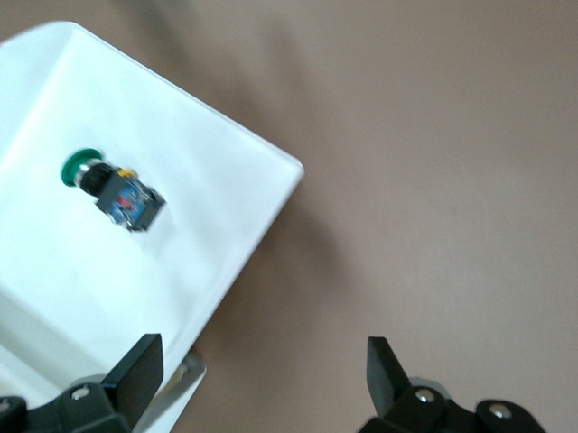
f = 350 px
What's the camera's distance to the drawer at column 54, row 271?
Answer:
12.7 in.
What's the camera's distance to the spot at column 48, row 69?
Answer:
12.5 in.
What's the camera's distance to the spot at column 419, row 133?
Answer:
13.3 in.
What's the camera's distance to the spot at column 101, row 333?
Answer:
12.3 in.
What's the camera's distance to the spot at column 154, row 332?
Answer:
12.0 in.
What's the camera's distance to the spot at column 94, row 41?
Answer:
12.7 in.
